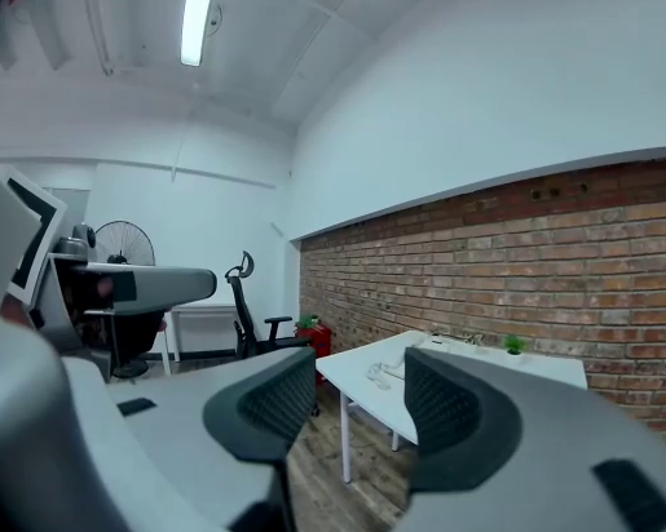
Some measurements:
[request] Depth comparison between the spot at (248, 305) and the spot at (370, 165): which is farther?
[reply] The spot at (248, 305), it's more distant.
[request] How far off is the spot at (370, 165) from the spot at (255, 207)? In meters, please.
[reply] ~1.65 m
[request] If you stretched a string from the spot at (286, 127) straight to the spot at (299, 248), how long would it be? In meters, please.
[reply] Approximately 1.77 m.
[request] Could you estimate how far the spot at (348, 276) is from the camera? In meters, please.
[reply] Roughly 1.52 m from the viewpoint.
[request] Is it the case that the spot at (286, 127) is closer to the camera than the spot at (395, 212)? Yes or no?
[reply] no
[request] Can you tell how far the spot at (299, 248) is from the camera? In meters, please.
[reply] Close to 2.43 m.
